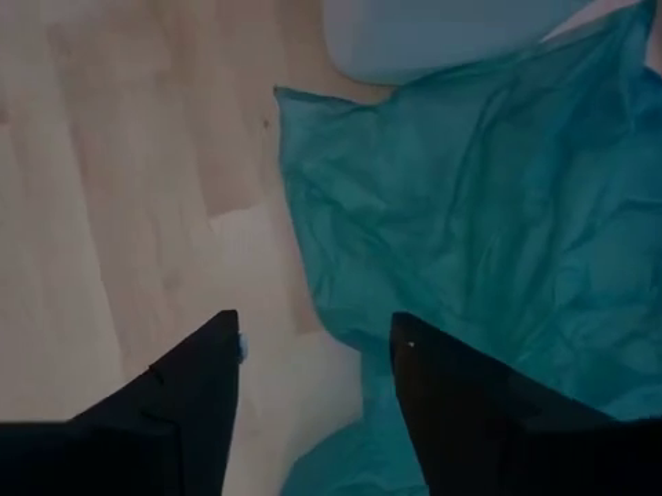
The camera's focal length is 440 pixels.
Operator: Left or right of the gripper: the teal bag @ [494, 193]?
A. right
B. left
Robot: A. right
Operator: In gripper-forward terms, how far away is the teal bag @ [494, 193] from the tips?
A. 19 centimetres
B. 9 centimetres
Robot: A. 19 centimetres
